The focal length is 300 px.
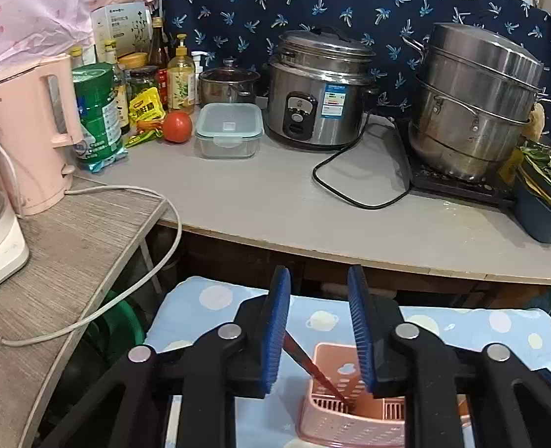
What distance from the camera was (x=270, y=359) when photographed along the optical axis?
7.8cm

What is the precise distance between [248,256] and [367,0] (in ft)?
2.45

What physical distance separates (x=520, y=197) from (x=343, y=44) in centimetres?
53.0

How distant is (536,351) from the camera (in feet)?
1.06

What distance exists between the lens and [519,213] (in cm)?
53.0

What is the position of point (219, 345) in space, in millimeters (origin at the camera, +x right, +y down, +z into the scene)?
(-16, 33, 77)

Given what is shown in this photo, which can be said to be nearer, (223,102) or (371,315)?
(371,315)

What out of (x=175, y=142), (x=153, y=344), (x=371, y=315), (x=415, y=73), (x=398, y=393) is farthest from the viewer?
(x=415, y=73)

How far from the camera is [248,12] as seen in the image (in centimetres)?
75.9

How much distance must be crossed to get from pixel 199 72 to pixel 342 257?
72.1 cm

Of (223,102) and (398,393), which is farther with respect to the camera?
(223,102)

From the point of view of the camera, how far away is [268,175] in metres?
0.60

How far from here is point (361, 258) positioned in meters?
0.45

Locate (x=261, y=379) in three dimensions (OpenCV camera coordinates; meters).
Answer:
(-0.004, 0.039, 0.069)

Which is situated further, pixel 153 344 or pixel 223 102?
pixel 223 102

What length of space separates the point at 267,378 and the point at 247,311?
0.093 ft

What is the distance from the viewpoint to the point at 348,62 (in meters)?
0.57

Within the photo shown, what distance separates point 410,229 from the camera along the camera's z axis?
1.671ft

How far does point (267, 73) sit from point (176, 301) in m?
0.76

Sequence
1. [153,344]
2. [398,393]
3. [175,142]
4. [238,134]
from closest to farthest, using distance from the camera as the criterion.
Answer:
[398,393], [153,344], [238,134], [175,142]

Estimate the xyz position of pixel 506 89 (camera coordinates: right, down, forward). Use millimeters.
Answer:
(427, -247, 401)

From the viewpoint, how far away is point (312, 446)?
0.27 metres

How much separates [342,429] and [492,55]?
0.61 metres
